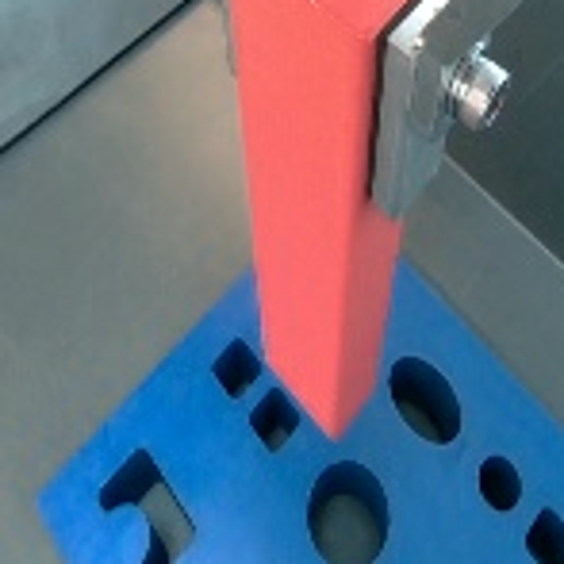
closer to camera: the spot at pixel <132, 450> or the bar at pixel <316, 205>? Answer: The bar at pixel <316, 205>
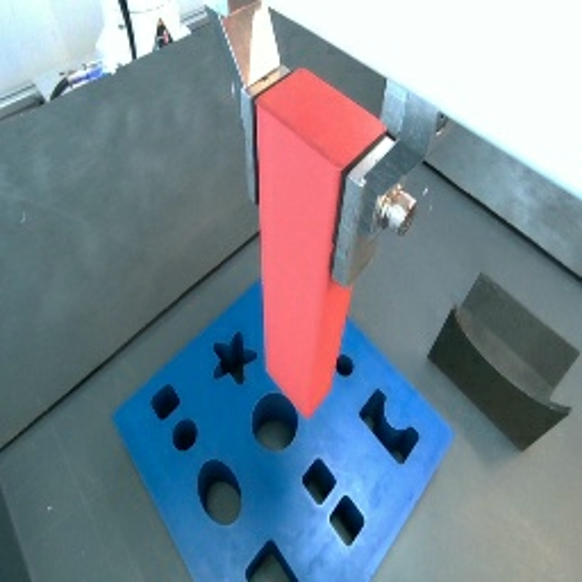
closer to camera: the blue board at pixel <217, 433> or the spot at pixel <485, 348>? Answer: The blue board at pixel <217, 433>
